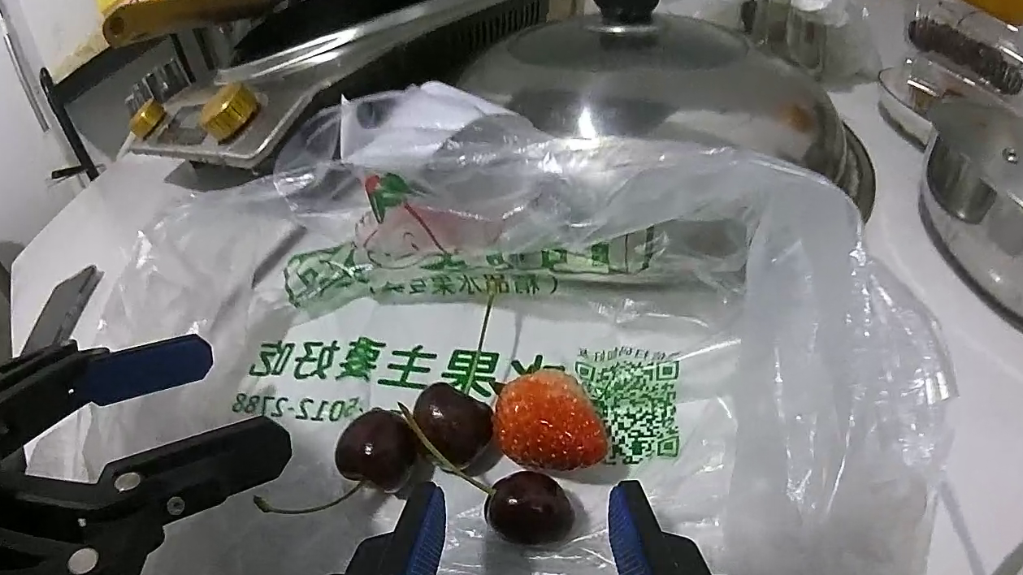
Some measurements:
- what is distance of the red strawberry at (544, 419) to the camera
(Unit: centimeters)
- 14.5 centimeters.
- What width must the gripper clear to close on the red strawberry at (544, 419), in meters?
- 0.032 meters.
